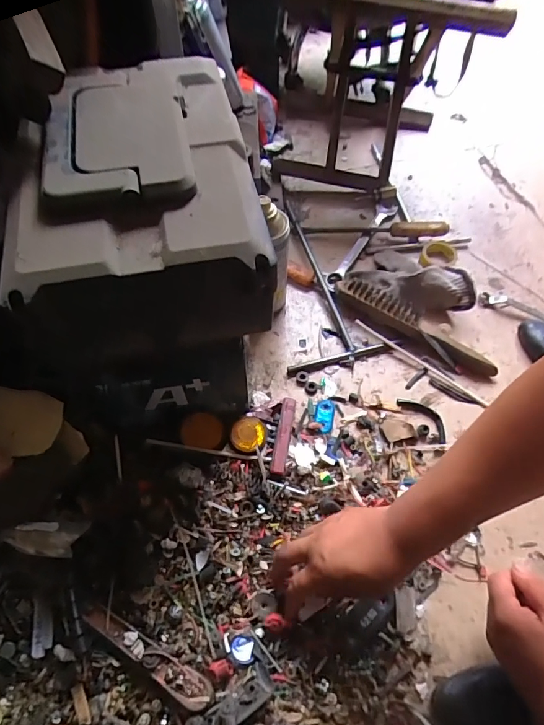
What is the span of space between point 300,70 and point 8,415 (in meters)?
0.98

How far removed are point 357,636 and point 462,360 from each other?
0.38 metres

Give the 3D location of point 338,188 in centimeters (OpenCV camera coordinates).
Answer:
(12.5, -32.5, 80.4)

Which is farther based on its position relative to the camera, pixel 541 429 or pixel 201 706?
pixel 201 706

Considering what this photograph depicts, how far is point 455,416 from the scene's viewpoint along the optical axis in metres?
0.56

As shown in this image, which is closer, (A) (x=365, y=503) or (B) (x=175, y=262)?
(B) (x=175, y=262)

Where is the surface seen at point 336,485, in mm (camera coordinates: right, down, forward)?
(76, 147, 493)

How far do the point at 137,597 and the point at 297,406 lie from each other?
28.8 centimetres

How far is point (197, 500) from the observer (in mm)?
484

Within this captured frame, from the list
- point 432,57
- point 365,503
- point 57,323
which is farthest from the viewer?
point 432,57

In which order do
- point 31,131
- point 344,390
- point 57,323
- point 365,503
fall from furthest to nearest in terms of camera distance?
point 344,390, point 365,503, point 31,131, point 57,323

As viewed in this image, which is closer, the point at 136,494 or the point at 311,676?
the point at 311,676

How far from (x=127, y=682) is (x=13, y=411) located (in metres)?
0.30

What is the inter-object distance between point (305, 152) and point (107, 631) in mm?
868

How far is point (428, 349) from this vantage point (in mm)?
598

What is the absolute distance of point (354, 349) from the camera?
605mm

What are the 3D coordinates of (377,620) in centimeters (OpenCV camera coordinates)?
(10.8, 26.4, 41.7)

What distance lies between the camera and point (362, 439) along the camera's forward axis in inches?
21.09

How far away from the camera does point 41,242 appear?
1.054 ft

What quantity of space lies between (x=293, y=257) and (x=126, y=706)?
607 millimetres

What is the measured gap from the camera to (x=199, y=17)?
0.60 metres

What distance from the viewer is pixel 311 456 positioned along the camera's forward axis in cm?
51.3

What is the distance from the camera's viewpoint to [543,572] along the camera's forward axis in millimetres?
448
